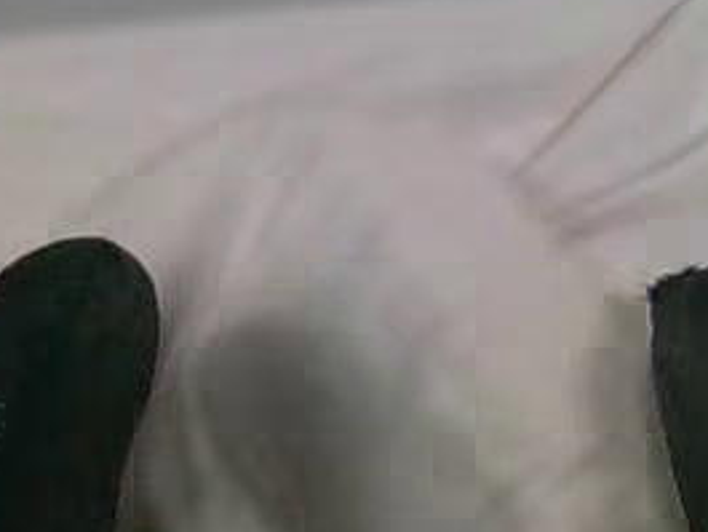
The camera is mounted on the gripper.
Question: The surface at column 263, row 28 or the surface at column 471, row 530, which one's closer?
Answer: the surface at column 471, row 530

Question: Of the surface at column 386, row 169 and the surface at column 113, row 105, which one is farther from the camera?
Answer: the surface at column 113, row 105

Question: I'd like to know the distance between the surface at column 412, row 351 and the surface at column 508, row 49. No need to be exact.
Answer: around 3 inches

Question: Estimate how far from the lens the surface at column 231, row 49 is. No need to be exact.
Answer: around 7 inches

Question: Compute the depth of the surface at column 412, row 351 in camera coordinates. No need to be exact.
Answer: around 5 inches

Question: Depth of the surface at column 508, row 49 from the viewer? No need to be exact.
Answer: around 7 inches

